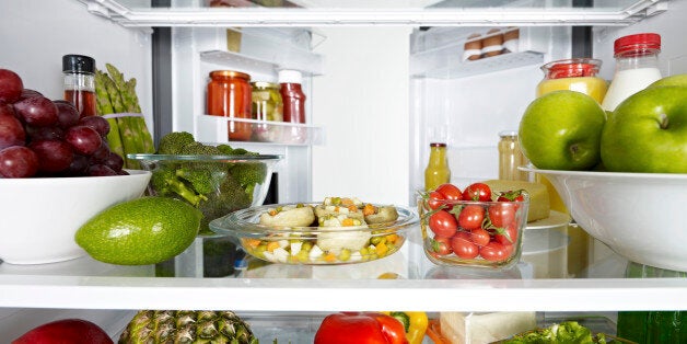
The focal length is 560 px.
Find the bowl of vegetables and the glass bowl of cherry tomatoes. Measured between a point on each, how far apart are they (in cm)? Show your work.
Bowl of vegetables: at (319, 230), depth ≈ 55.9 cm
Glass bowl of cherry tomatoes: at (473, 225), depth ≈ 55.1 cm
Gap in the image plane ≈ 15.1 cm
Depth gap = 55.9 - 55.1 = 0.8 cm
Straight-line distance = √(gap in the image plane² + depth gap²) = √(15.1² + 0.8²) = 15.1 cm
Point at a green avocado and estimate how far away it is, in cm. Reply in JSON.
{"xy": [140, 231], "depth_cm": 53.0}
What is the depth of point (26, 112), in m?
0.54
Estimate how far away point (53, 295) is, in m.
0.48
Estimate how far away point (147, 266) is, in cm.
55.3
